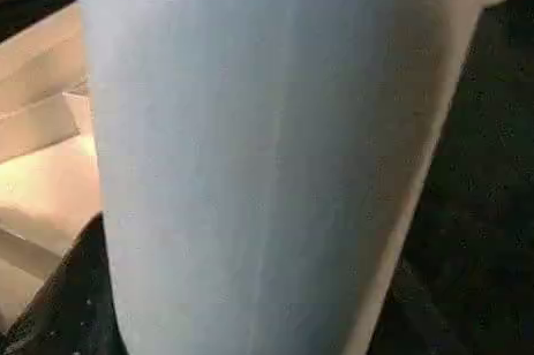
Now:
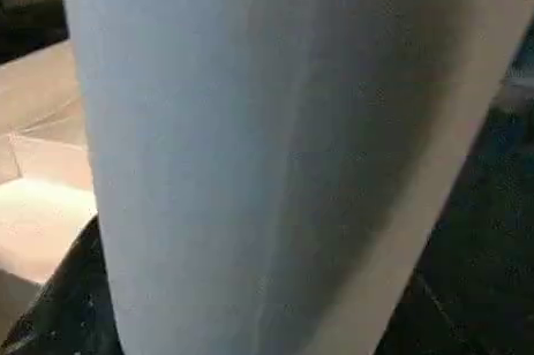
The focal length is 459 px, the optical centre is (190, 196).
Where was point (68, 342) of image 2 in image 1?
on the gripper
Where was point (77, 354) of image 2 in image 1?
on the gripper
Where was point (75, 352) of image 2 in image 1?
on the gripper
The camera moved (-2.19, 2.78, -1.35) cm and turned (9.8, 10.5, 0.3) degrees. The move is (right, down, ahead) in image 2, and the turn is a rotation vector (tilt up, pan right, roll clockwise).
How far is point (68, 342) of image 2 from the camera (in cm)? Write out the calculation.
Match in image 1: it moves with the camera, so can't triangulate
Estimated depth ≈ 6.5 cm
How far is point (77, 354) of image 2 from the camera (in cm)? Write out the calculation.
Match in image 1: it moves with the camera, so can't triangulate
Estimated depth ≈ 6.5 cm
